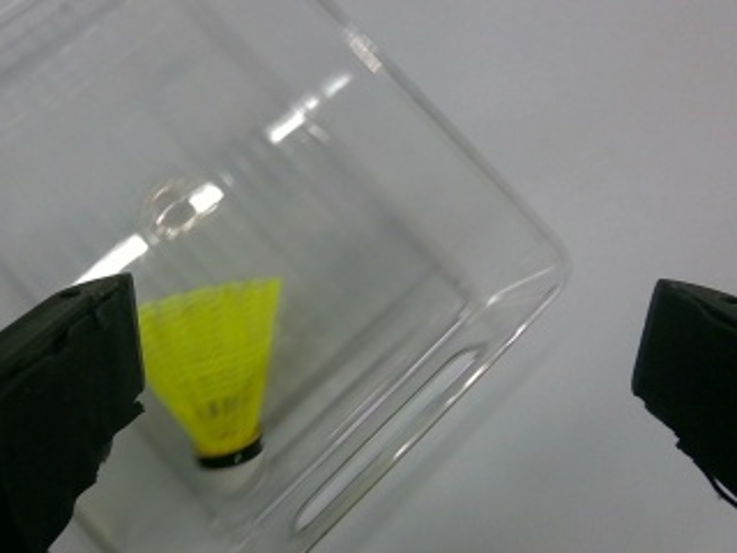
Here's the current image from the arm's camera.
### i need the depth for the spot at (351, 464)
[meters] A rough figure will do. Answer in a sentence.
The camera is separated from the spot at (351, 464) by 0.21 m.

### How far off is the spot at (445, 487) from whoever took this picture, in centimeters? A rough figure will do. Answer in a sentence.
The camera is separated from the spot at (445, 487) by 22 cm.

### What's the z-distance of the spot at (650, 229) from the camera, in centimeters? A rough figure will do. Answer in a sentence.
The distance from the camera to the spot at (650, 229) is 25 cm.

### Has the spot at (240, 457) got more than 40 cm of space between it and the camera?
no

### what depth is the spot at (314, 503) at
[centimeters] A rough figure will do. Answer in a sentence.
From the viewpoint of this photo, the spot at (314, 503) is 21 cm away.

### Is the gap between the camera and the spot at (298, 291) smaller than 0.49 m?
yes

